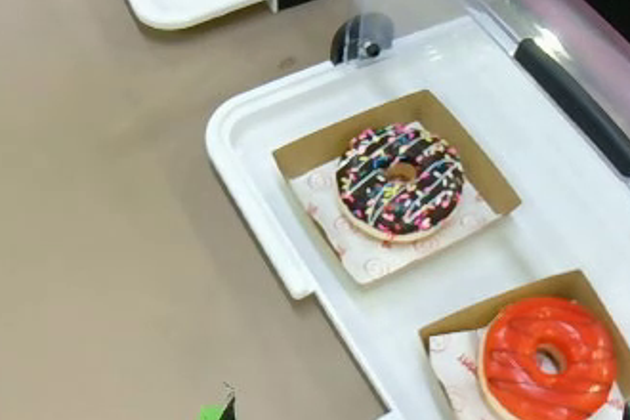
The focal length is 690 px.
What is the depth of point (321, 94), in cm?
55.5
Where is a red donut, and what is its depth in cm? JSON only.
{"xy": [556, 390], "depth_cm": 42.4}
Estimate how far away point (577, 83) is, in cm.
34.0
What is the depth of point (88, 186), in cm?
50.5
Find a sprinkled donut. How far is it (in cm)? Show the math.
Location: (399, 174)
Endpoints: (336, 183), (462, 183)
Size in pixels = 462 - 336 = 126 px
Real size: about 9.1 cm
Distance = focal length * real size / size in pixels = 690 * 9.1 / 126 = 49.8 cm
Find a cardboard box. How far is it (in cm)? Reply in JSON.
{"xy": [420, 107], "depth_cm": 55.0}
